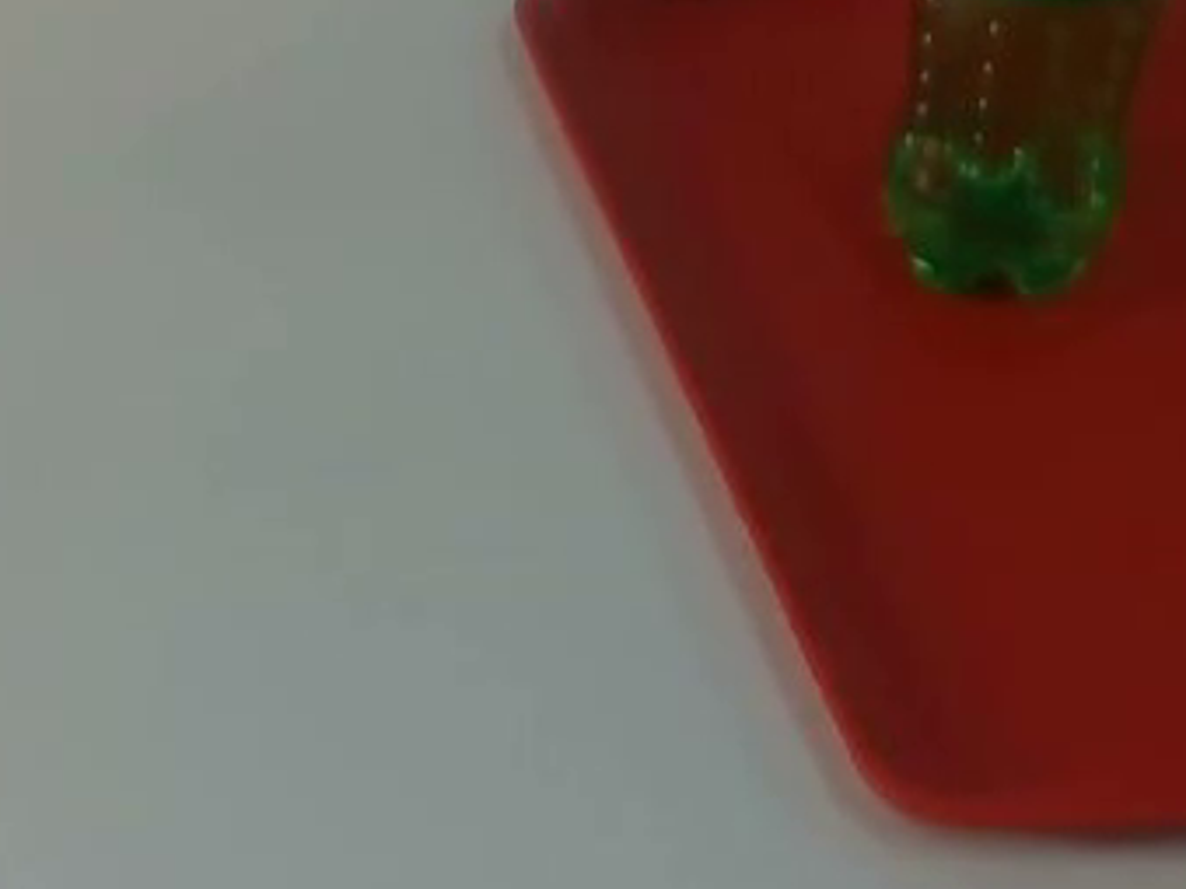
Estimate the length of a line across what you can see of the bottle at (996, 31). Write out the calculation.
Actual size ≈ 5.6 cm
Edges: (916, 22), (1146, 49)
Size in the image = sqrt((1146 - 916)^2 + (49 - 22)^2) = 232 px
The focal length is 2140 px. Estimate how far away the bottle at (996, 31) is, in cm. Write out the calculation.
Distance from the camera = focal length * actual size / size in the image = 2140 * 5.6 / 232 = 51.7 cm
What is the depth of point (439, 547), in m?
0.535
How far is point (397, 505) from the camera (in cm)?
54.5
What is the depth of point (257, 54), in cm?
67.6
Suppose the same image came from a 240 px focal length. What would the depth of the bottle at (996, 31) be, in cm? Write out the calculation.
Distance from the camera = focal length * actual size / size in the image = 240 * 5.6 / 232 = 5.8 cm
